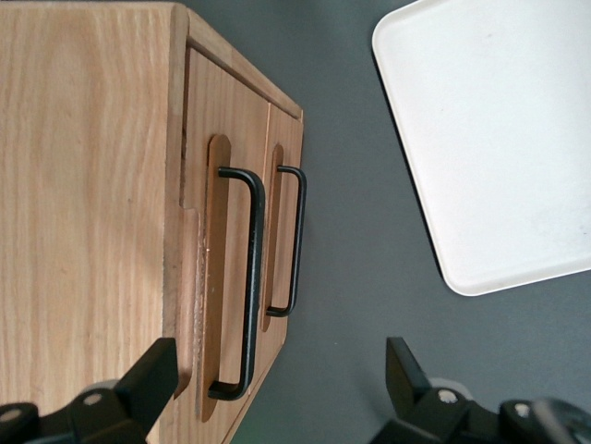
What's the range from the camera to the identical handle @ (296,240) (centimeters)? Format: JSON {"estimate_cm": 38.9}
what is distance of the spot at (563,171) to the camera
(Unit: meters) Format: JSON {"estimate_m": 0.438}
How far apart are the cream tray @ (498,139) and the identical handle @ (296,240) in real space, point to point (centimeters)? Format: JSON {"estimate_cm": 29.1}
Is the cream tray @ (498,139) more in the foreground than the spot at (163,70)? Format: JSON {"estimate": false}
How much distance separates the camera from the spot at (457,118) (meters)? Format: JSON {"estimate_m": 0.456}
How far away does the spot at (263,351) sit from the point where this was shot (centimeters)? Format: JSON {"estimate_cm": 42.0}
